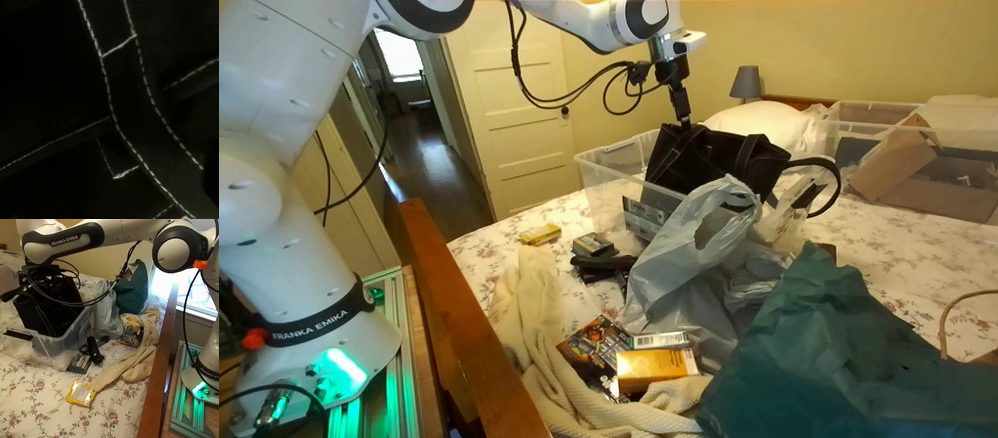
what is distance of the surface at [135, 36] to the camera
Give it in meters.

approx. 0.211 m

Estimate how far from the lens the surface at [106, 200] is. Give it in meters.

approx. 0.272 m

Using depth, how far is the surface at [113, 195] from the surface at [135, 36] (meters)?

approx. 0.113 m

